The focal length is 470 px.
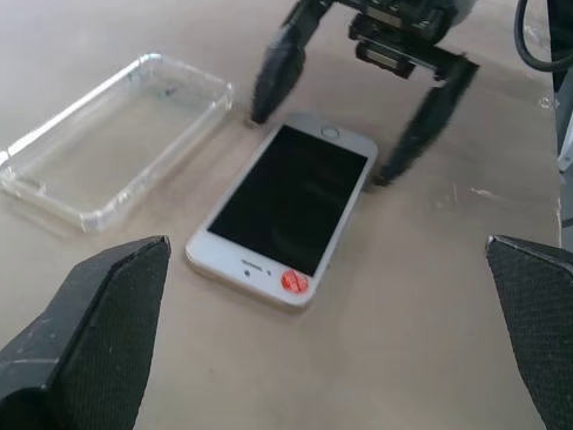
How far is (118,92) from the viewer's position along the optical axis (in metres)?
0.255

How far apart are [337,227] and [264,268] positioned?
43 millimetres

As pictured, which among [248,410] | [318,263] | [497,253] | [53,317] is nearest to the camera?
[53,317]

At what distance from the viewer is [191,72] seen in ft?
0.914

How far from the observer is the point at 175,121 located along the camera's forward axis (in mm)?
249

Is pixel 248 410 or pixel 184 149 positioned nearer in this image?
pixel 248 410

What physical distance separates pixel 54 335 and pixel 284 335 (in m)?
0.119

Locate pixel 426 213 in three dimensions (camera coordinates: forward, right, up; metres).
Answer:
(0.230, 0.070, 0.001)

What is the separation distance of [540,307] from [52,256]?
6.69 inches

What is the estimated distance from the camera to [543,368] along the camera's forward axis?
0.078 meters

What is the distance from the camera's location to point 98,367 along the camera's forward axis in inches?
2.56

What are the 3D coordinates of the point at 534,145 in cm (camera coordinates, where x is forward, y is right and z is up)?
(28.3, 15.2, 4.3)

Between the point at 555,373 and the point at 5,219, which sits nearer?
the point at 555,373

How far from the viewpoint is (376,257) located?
206 millimetres

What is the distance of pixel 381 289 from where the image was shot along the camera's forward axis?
0.639ft

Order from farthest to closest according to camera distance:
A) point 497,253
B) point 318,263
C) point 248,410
point 318,263
point 248,410
point 497,253

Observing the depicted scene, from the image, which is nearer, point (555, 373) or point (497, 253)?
point (555, 373)

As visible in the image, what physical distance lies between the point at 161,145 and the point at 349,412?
15.6 centimetres

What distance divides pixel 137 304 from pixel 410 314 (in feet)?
0.439

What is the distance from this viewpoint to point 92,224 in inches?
7.59

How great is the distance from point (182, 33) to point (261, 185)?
14.1cm

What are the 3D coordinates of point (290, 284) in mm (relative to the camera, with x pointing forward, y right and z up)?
(187, 2, -28)

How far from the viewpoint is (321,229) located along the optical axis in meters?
0.211
